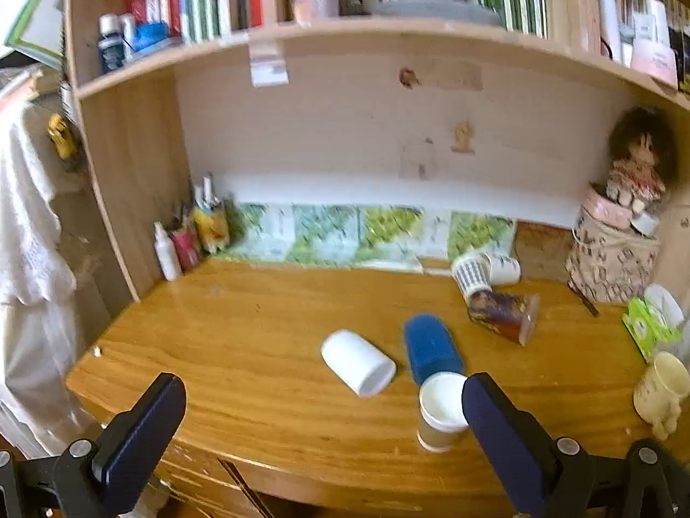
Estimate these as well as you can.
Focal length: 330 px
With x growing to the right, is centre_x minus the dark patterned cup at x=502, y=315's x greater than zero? No.
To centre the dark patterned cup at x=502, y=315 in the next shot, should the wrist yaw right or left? Right.
